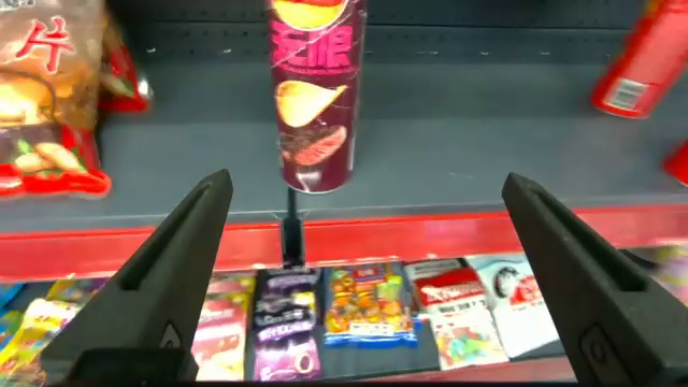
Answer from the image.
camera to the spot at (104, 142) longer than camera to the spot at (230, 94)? nope
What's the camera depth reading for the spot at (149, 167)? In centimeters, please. Roughly 31.9cm from the viewpoint.
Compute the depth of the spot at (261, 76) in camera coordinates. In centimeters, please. Approximately 44.8cm.
